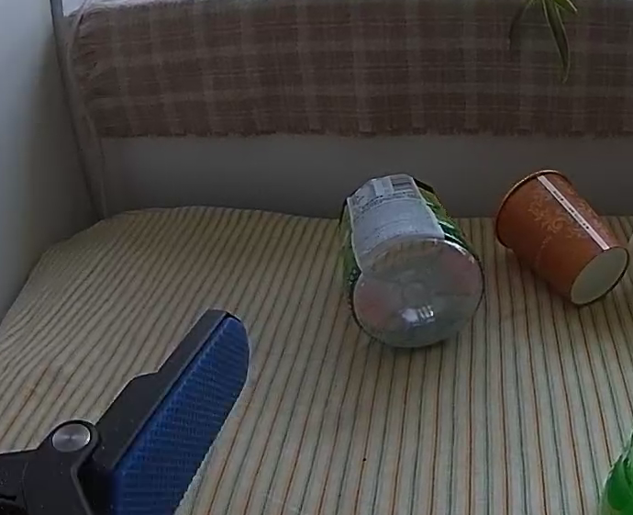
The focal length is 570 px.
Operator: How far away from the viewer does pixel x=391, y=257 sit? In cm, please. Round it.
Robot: Pixel x=391, y=257 sits about 31 cm away.
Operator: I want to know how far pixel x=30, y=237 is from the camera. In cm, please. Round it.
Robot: 51 cm from the camera.
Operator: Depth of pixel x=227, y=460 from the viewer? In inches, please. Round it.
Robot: Pixel x=227, y=460 sits about 12 in away.
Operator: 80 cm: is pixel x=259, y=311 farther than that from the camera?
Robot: No.
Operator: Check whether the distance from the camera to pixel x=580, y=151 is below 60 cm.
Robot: Yes.
